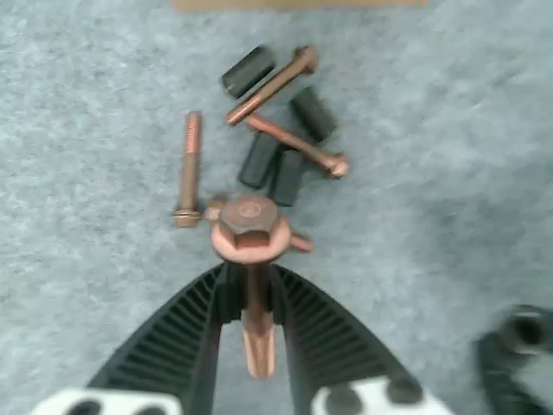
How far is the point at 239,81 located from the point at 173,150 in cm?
6.3

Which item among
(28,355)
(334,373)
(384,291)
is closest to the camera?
(334,373)

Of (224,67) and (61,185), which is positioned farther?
(224,67)

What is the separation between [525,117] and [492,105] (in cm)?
3.0

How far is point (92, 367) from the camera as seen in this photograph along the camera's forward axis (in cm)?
24.1

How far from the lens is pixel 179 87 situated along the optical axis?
0.262m

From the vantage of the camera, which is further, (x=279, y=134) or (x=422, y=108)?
(x=422, y=108)

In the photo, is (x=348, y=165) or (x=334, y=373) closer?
(x=334, y=373)

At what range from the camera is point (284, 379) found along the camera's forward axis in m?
0.260

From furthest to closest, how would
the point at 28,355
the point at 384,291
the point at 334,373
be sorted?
the point at 384,291, the point at 28,355, the point at 334,373

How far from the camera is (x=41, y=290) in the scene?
239 mm

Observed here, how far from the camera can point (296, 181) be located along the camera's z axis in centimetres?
25.5

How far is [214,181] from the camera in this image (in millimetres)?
261

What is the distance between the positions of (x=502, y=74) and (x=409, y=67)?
0.252 feet

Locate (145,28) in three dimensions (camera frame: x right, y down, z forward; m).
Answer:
(-0.086, -0.119, 0.260)

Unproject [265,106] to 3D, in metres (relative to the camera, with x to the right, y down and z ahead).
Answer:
(-0.006, -0.070, 0.270)

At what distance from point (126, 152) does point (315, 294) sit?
0.193 meters

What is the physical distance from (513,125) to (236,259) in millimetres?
287

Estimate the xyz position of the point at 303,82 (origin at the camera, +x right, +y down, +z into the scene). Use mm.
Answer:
(20, -88, 276)

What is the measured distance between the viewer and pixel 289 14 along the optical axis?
0.905 ft

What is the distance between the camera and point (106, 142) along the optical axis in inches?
9.93

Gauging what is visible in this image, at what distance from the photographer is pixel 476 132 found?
295 millimetres

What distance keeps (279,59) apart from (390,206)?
0.131 m
